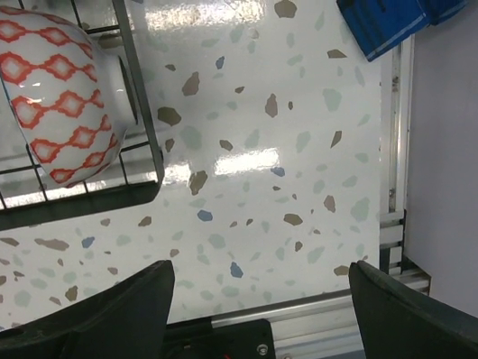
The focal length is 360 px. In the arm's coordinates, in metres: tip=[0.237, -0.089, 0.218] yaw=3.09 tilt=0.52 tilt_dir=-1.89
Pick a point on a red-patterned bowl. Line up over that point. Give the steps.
Red-patterned bowl: at (67, 89)
Going straight down, the gripper lands at: (229, 161)
Gap right in the image ≈ -0.097 m
Gap up in the image ≈ 0.068 m
Image right, in the arm's axes = (cos(yaw), sin(yaw)) = (cos(3.09), sin(3.09)) = (-0.999, 0.052)
Image up, in the arm's axes = (-sin(yaw), cos(yaw)) = (-0.052, -0.999)
Move = gap right × image right + gap up × image up = -0.097 × (-0.999, 0.052) + 0.068 × (-0.052, -0.999) = (0.093, -0.073) m
Goal = tip + move = (0.237, -0.089) + (0.093, -0.073) = (0.330, -0.162) m
Distance to move = √(0.093² + (-0.073)²) = 0.118 m
Lined up to begin with (within 0.02 m)? 0.118 ≥ 0.02, so no
